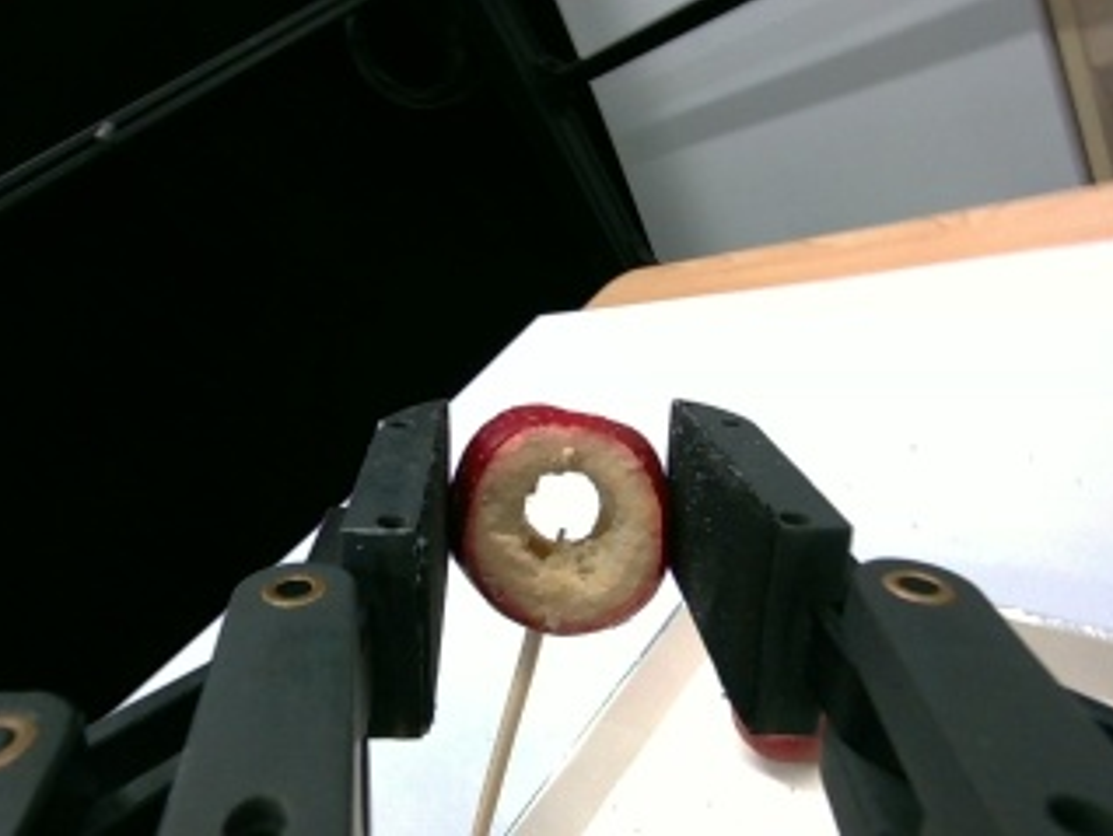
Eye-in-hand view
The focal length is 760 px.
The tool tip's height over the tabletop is 143 millimeters.
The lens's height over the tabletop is 193 millimeters.
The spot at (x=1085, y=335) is 0 millimeters above the tabletop.
